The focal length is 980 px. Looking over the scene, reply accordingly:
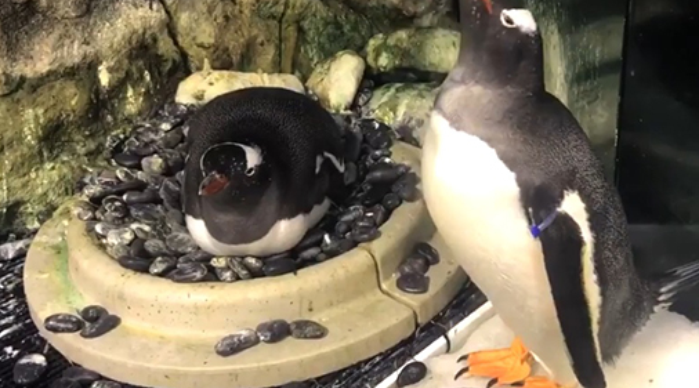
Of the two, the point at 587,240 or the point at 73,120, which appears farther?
the point at 73,120

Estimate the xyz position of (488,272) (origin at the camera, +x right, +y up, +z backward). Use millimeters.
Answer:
(240, -136, -1694)

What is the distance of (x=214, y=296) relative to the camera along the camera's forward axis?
1990 mm

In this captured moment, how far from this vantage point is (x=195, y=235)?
2178 mm

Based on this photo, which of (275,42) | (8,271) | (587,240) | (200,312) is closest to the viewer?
(587,240)

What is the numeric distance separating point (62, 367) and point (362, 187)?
2.67ft

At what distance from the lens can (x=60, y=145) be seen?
2670 millimetres

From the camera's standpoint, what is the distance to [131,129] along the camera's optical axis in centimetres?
278

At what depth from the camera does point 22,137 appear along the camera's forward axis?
2.58 meters

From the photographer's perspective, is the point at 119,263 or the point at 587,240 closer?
the point at 587,240

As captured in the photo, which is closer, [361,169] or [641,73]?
[641,73]

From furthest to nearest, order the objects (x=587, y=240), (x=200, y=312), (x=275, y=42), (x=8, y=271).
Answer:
(x=275, y=42) > (x=8, y=271) > (x=200, y=312) > (x=587, y=240)

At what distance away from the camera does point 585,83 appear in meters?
2.22

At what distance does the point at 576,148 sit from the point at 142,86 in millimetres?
1533

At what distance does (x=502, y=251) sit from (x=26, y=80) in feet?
4.85

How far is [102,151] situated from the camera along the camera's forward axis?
274 centimetres

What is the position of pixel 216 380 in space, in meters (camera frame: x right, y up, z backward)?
(-0.26, -0.36, -1.93)

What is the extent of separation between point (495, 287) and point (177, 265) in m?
0.73

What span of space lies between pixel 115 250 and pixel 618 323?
3.51ft

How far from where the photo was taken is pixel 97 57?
2.67 metres

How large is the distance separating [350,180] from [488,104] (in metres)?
0.87

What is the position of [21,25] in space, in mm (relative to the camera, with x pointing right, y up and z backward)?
(-843, 434, -2565)

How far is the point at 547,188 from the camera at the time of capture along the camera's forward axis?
5.17 feet
